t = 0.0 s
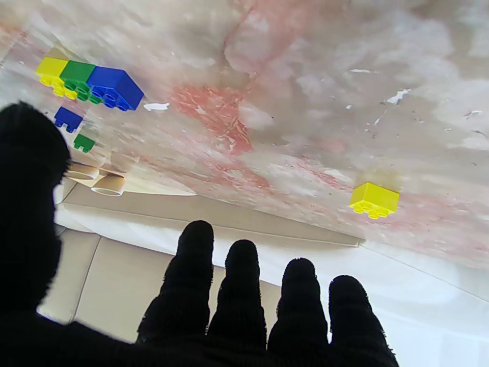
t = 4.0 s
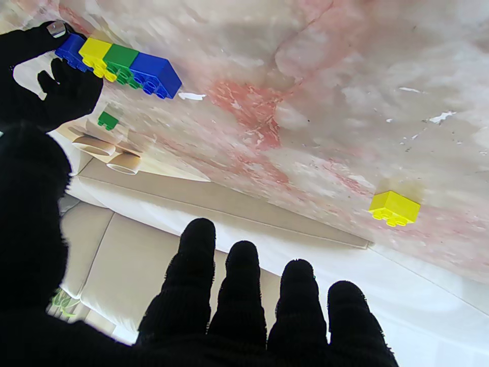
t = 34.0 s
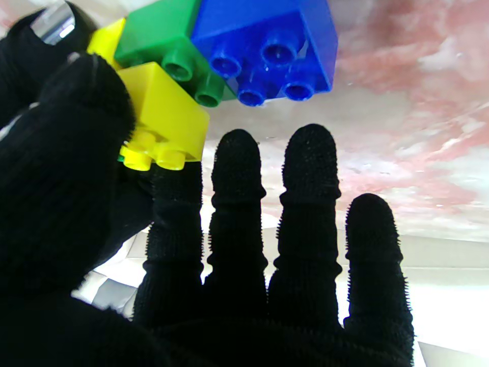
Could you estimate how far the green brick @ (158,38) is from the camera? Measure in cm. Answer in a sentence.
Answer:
The camera depth at the green brick @ (158,38) is 8.0 centimeters.
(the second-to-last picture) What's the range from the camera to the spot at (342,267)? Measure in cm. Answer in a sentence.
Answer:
The distance from the camera to the spot at (342,267) is 50.1 centimeters.
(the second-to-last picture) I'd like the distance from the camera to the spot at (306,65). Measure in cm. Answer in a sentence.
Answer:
The spot at (306,65) sits 17.1 centimeters from the camera.
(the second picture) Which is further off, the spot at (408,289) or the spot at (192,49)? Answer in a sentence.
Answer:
For the spot at (408,289) versus the spot at (192,49), the deeper object is the spot at (408,289).
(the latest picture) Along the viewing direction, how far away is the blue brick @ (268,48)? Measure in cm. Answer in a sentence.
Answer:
Along the camera's viewing axis, the blue brick @ (268,48) is 7.3 centimeters out.
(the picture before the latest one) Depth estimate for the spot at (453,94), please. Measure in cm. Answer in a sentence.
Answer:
Along the camera's viewing axis, the spot at (453,94) is 14.8 centimeters out.
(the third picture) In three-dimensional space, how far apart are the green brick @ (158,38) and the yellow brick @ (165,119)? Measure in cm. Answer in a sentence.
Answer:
Going straight from the green brick @ (158,38) to the yellow brick @ (165,119) covers 2.3 centimeters.
